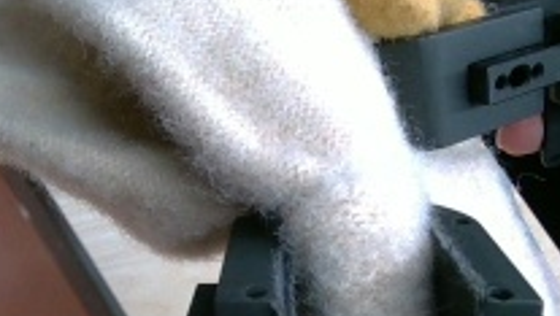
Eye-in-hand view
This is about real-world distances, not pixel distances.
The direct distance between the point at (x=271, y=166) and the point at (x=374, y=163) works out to 1.6 cm.
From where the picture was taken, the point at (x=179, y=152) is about 9.0 cm away.
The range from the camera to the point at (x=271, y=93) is 8.2 cm.
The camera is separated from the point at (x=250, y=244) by 8.6 cm.
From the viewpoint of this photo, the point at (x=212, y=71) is 8.2 cm away.
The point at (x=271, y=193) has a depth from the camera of 8.6 cm.
